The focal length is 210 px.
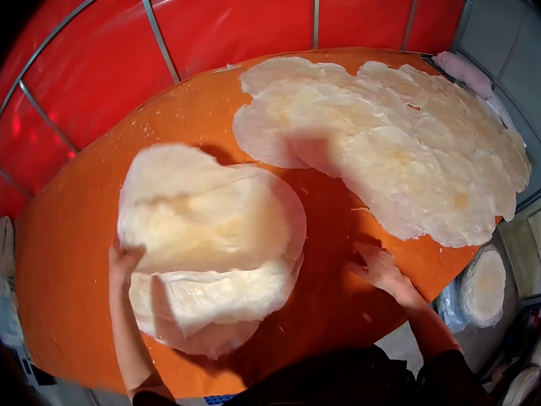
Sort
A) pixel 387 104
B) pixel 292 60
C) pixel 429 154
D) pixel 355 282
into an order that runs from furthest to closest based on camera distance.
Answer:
1. pixel 292 60
2. pixel 387 104
3. pixel 429 154
4. pixel 355 282

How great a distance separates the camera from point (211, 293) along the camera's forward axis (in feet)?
1.381

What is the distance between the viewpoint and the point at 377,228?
486 mm

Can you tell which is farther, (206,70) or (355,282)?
(206,70)

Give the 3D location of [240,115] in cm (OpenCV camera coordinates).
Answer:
(-11.1, -30.9, 68.5)

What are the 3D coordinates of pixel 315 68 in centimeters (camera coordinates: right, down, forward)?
(19.1, -61.2, 78.4)

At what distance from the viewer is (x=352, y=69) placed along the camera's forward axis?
839 millimetres

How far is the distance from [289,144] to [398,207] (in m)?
0.373

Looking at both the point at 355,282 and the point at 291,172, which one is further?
the point at 291,172

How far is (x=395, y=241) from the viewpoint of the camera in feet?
1.524

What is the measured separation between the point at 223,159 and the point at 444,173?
75.4 cm

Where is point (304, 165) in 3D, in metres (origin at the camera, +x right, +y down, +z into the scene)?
(0.096, -0.108, 0.582)

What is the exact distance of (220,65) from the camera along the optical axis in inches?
35.34

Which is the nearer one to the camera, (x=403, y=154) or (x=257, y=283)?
(x=257, y=283)

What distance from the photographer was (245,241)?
0.410 metres

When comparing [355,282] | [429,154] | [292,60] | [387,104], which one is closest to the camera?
[355,282]

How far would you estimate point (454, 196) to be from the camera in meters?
0.498

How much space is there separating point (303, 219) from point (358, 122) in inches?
16.14

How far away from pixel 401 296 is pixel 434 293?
0.237 metres

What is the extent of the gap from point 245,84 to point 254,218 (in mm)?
613

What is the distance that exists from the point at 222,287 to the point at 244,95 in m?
0.677

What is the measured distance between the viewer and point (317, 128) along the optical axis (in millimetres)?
629

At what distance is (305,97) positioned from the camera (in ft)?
2.245
